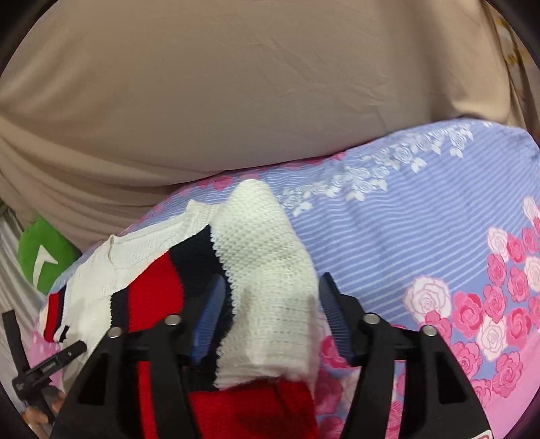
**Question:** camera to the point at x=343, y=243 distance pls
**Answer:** Approx. 16.0 cm

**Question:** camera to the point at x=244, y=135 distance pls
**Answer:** Approx. 29.8 cm

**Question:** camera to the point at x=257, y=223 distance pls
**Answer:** Approx. 13.9 cm

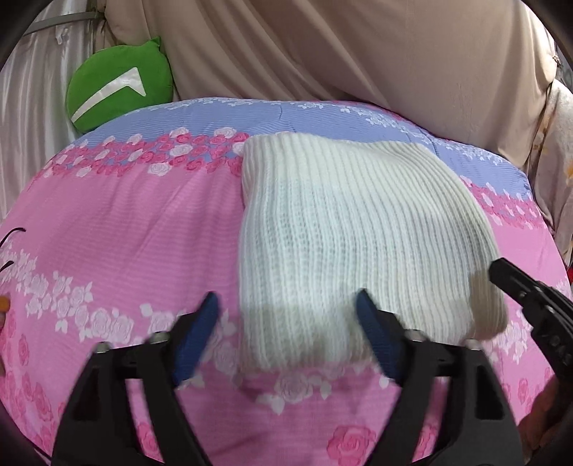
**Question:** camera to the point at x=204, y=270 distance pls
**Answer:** Approx. 17.2 cm

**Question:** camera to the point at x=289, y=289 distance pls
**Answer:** Approx. 11.4 cm

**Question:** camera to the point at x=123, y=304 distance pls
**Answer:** Approx. 14.2 cm

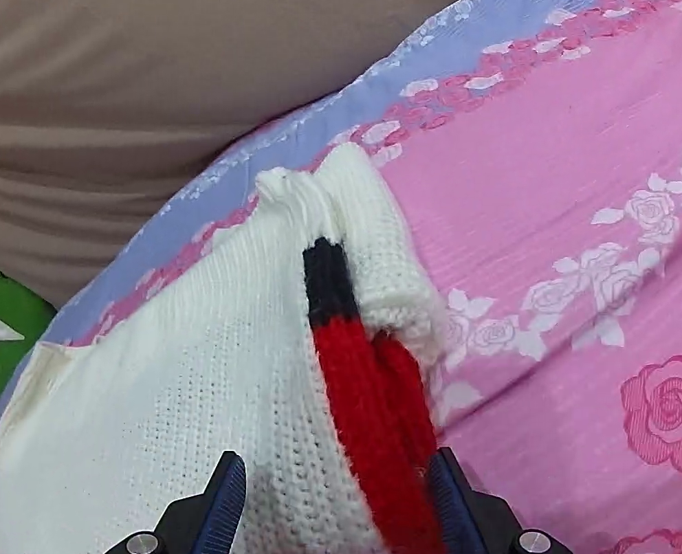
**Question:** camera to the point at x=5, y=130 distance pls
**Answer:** Approx. 53.0 cm

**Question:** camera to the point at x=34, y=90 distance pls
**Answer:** Approx. 49.3 cm

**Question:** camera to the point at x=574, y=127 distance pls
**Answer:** Approx. 21.4 cm

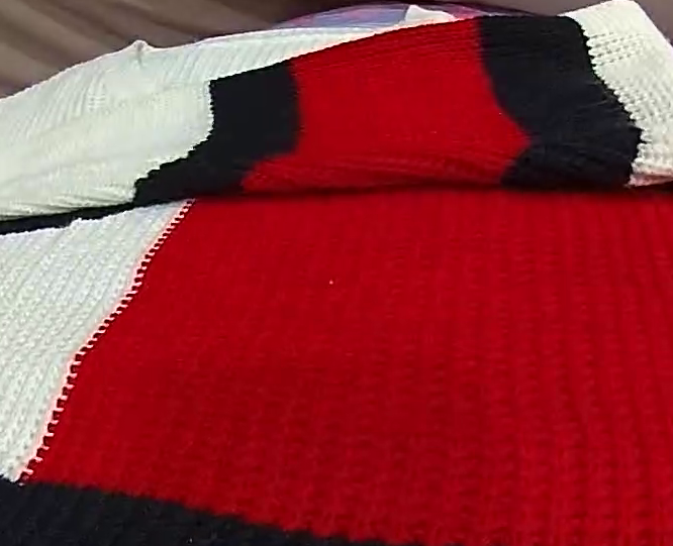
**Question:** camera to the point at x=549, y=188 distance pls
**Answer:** Approx. 22.9 cm

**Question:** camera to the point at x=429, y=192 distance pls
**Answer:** Approx. 23.4 cm

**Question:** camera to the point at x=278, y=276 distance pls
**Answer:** Approx. 19.4 cm

